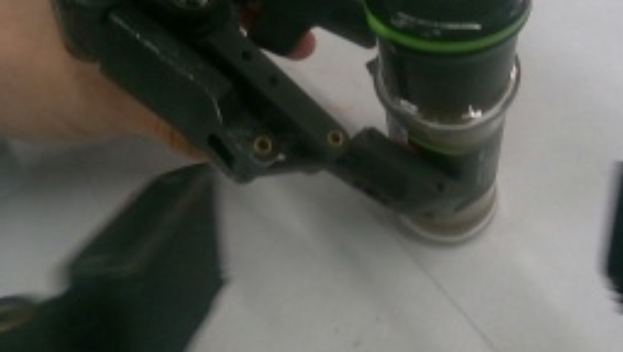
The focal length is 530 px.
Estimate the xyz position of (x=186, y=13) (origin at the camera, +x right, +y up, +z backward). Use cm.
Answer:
(-3.1, 4.1, -13.8)

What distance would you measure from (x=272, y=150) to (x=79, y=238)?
0.433 ft

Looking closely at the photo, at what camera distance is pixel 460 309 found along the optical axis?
18.8 centimetres

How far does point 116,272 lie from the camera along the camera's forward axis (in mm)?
63

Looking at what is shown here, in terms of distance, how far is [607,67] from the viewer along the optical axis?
23.2cm

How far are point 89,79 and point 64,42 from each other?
0.02 meters

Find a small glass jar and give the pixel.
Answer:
(445, 79)

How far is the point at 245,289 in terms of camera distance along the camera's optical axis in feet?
0.69

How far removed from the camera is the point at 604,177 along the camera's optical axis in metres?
0.20

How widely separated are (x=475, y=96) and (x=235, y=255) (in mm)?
122

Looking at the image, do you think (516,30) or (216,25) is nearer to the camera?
(516,30)

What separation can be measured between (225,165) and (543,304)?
0.398 ft

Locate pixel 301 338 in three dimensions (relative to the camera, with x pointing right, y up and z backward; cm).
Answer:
(-0.3, -5.9, -19.4)

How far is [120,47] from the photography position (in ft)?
0.45

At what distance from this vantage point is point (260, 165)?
0.467 ft

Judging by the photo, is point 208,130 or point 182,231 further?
point 208,130

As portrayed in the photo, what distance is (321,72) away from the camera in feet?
0.86

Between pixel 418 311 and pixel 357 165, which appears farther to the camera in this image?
pixel 418 311
